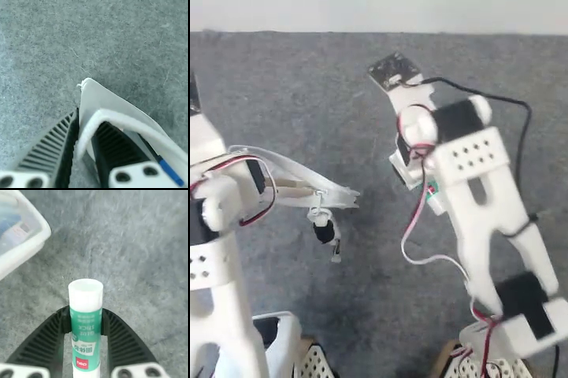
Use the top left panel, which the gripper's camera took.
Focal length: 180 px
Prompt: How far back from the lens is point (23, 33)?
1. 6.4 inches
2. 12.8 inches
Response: 2

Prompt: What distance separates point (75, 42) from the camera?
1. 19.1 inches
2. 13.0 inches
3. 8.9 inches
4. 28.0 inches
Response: 2

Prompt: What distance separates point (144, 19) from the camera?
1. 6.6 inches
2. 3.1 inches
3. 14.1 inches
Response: 3

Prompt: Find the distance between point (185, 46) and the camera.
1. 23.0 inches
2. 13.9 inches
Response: 2

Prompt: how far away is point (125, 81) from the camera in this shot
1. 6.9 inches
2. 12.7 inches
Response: 2

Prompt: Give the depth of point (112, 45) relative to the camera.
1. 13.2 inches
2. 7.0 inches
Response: 1

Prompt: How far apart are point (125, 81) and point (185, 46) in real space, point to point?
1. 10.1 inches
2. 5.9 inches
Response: 2

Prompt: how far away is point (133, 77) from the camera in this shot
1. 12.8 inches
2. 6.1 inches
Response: 1

